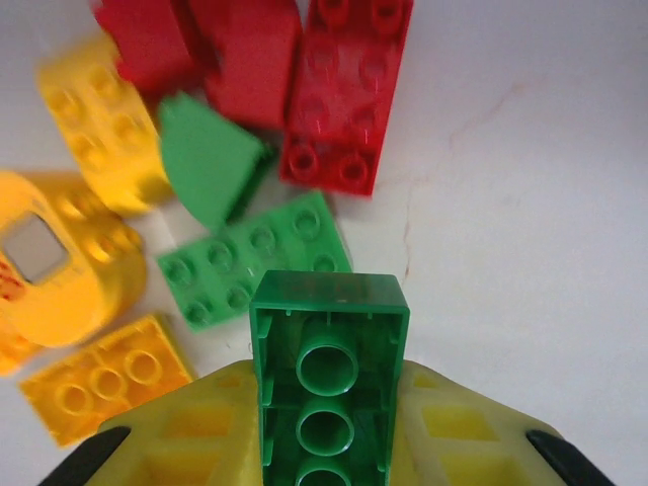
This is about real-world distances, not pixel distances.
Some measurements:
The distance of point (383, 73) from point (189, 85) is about 6.1 cm.
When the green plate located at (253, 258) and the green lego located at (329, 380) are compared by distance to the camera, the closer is the green lego.
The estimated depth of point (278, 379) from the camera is 8.5 cm.
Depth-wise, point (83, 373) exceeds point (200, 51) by 3.0 cm.
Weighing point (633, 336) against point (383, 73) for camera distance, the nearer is point (383, 73).
